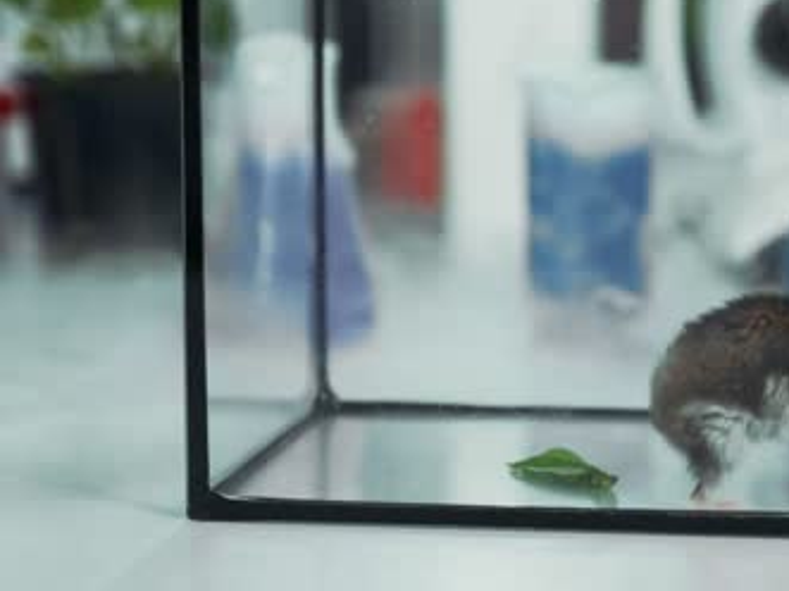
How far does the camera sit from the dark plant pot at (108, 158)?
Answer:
60.6 in
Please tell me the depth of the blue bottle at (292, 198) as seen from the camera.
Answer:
41.6 in
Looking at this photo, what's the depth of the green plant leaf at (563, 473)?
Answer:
34.5 in
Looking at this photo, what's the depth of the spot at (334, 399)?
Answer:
40.1 in
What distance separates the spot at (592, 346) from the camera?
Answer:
40.5 in
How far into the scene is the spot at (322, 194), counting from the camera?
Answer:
41.2 in
